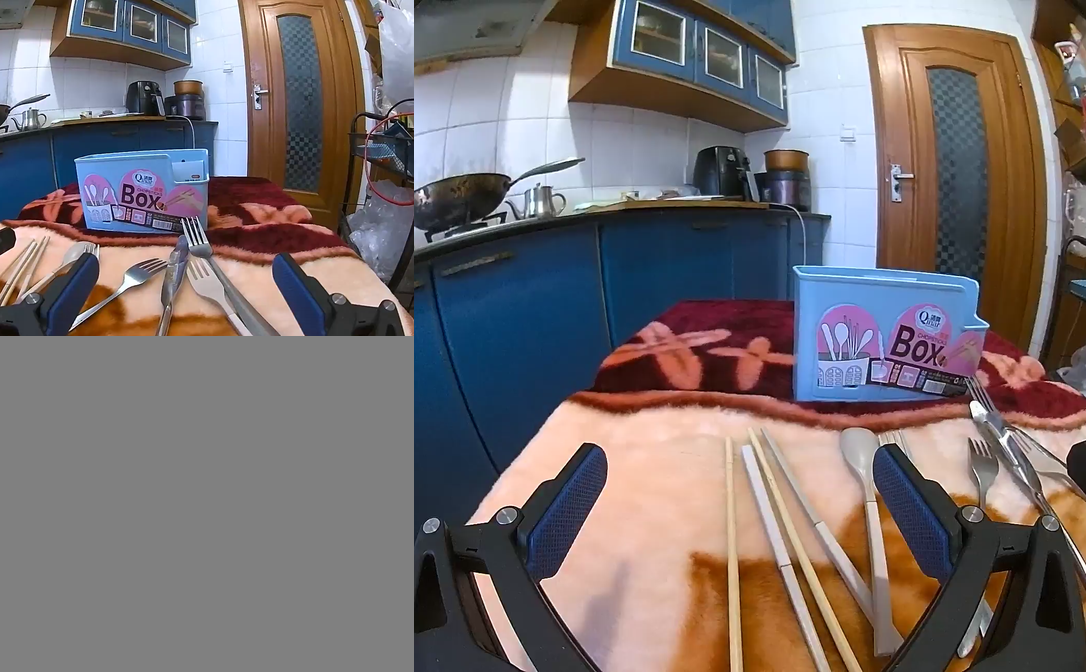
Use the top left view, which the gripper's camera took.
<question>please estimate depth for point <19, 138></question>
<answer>Point <19, 138> sits about 0.525 m away.</answer>
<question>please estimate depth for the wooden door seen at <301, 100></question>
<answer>The wooden door seen at <301, 100> sits about 1.267 m away.</answer>
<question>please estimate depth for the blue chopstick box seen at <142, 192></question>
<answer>The blue chopstick box seen at <142, 192> sits about 0.260 m away.</answer>
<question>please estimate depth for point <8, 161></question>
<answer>Point <8, 161> sits about 0.496 m away.</answer>
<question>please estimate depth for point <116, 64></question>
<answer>Point <116, 64> sits about 1.370 m away.</answer>
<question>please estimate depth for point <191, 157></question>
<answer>Point <191, 157> sits about 0.317 m away.</answer>
